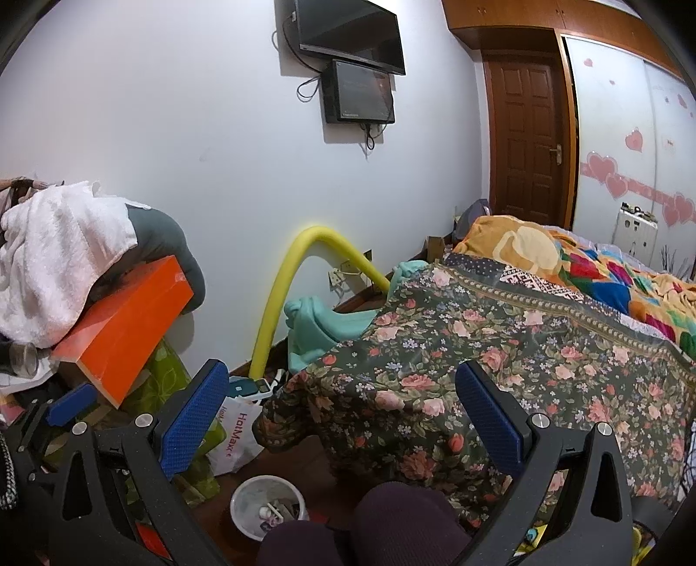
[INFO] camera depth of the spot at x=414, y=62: 49 in
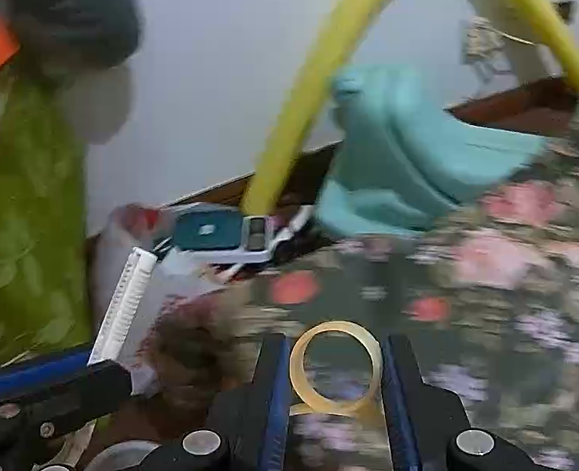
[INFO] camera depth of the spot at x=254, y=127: 37 in
